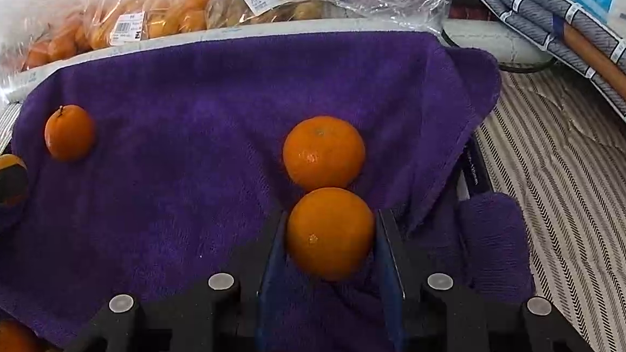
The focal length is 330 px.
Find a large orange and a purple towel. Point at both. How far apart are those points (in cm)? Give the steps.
Large orange: pixel (322, 152), depth ≈ 15.5 cm
Purple towel: pixel (183, 176), depth ≈ 17.9 cm
Gap in the image plane ≈ 8.3 cm
Depth gap = 17.9 − 15.5 = 2.4 cm
Straight-line distance = √(gap in the image plane² + depth gap²) = √(8.3² + 2.4²) = 8.6 cm
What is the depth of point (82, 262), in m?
0.142
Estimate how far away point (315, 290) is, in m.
0.130
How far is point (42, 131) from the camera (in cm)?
20.0
